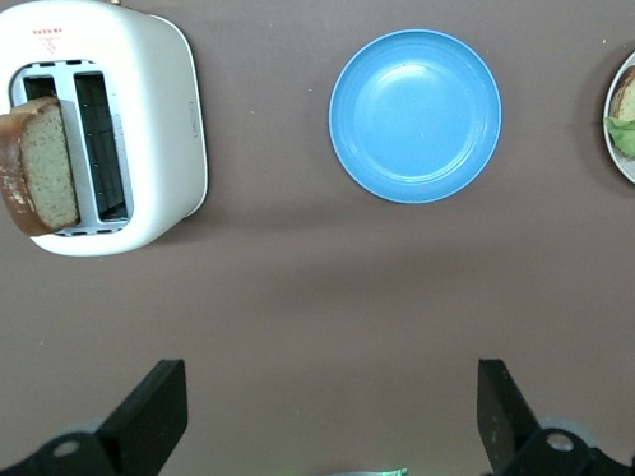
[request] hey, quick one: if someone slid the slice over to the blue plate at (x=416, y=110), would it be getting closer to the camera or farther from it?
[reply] farther
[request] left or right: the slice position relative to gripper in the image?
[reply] left
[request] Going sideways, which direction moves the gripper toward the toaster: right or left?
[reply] left
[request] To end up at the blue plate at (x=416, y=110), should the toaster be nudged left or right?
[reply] right
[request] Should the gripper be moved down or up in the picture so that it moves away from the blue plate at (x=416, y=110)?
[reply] down
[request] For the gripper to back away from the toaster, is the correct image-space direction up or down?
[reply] down
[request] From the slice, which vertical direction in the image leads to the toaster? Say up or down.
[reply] up
